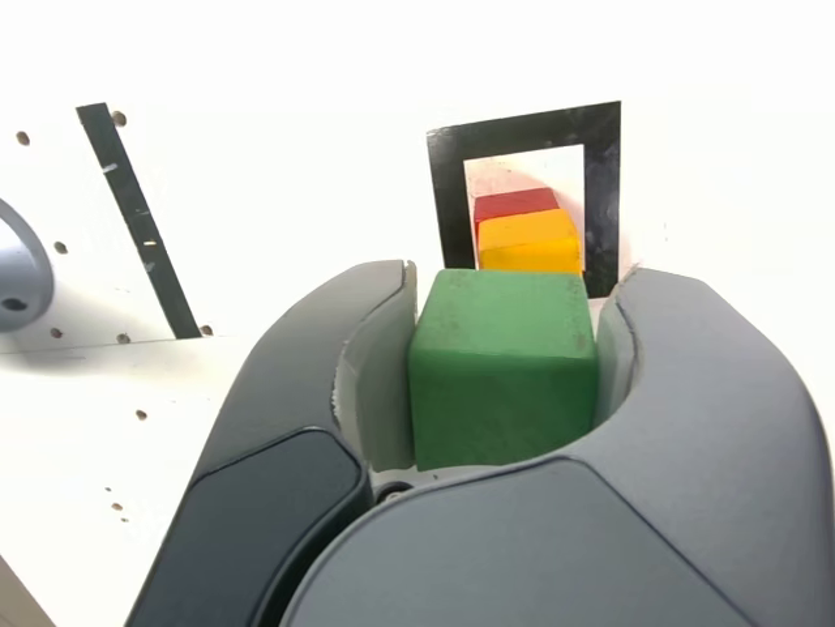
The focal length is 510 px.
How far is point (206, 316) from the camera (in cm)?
33.6
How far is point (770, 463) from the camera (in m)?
0.059
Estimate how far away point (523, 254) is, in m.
0.209
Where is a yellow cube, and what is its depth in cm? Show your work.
Position in the image: (535, 242)
Opposite edges: (479, 242), (578, 242)
Span in pixels = 578 - 479 = 99 px
Real span: about 4.0 cm
Distance from the camera = focal length * real span / span in pixels = 510 * 4.0 / 99 = 20.6 cm
